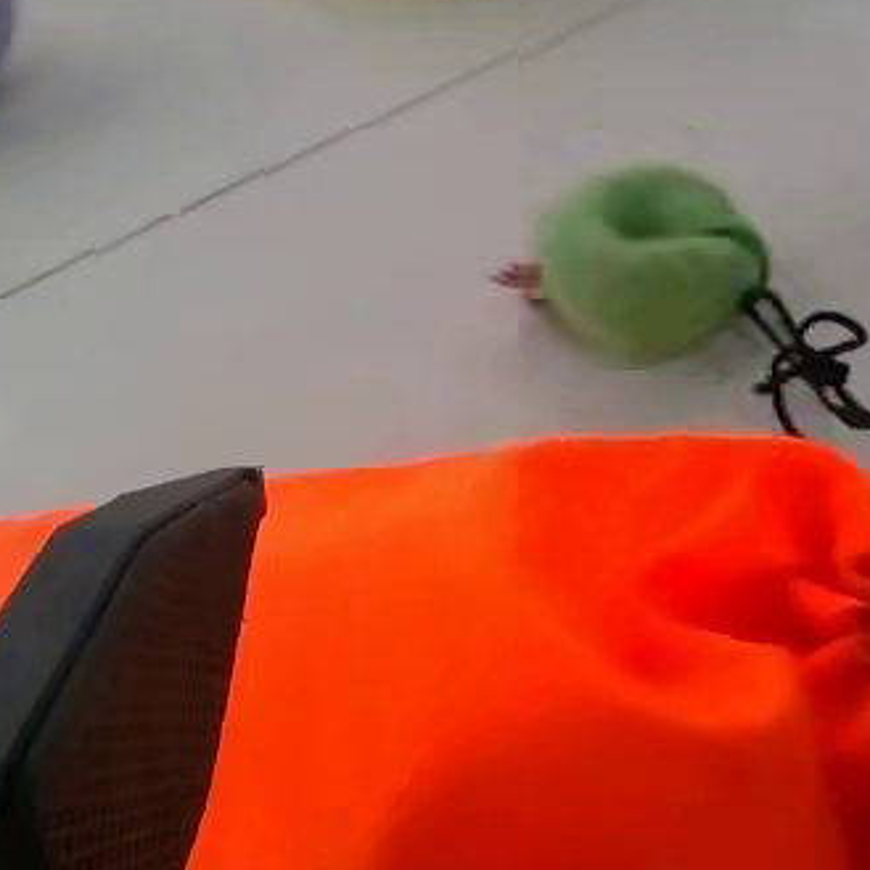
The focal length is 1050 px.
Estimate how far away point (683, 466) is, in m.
0.155
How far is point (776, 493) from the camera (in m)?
0.147
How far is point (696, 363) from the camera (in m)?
0.237
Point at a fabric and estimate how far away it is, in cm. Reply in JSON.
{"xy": [651, 260], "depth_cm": 23.0}
